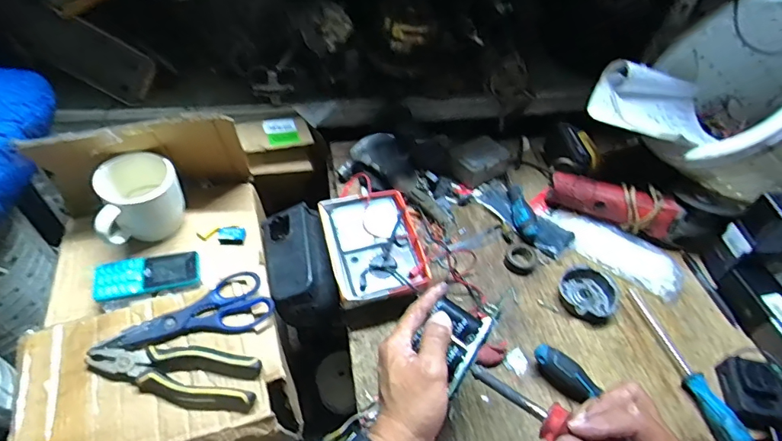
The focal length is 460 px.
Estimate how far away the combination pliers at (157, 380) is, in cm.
54.4
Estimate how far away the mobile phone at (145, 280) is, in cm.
61.3
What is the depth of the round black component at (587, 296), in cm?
70.3
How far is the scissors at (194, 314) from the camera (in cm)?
57.3
